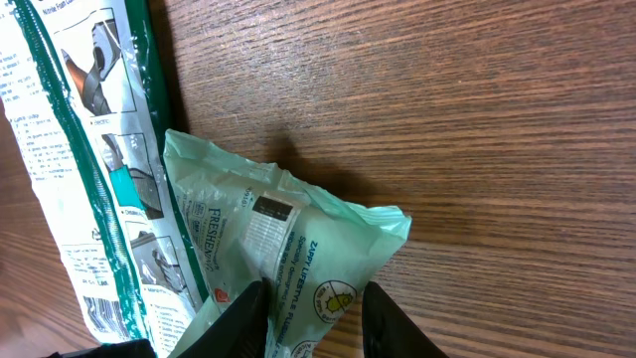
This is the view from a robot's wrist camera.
gap fingertips the packet at <276, 232>:
2.4 cm.
